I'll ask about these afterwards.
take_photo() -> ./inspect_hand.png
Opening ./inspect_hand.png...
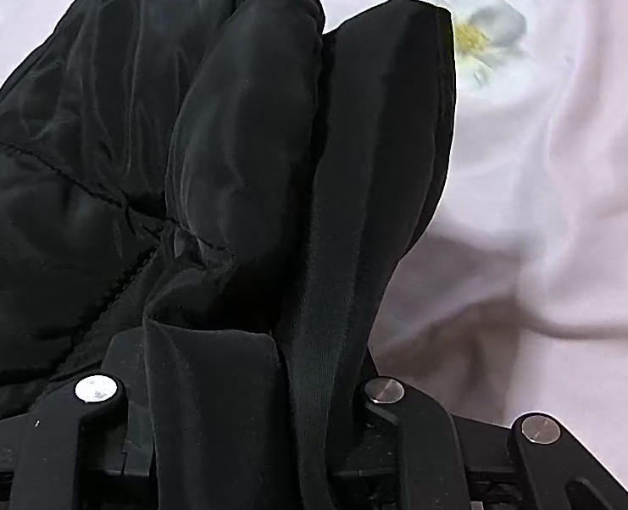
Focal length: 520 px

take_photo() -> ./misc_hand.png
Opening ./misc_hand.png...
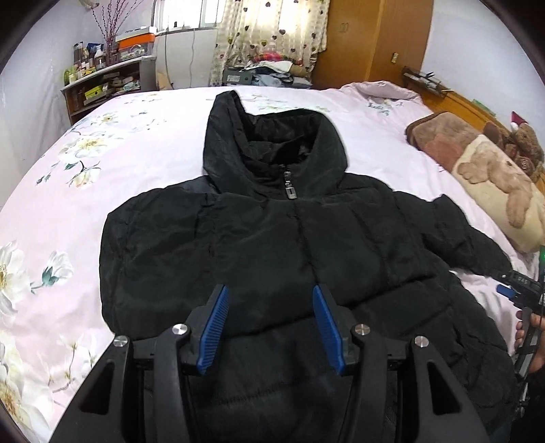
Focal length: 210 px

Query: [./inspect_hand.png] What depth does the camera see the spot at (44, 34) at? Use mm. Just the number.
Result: 513
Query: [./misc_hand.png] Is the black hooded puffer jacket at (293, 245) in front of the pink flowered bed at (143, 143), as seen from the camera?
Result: Yep
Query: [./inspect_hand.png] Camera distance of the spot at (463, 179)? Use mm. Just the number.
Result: 257
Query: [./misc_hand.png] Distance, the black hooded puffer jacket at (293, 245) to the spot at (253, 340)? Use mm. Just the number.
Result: 97
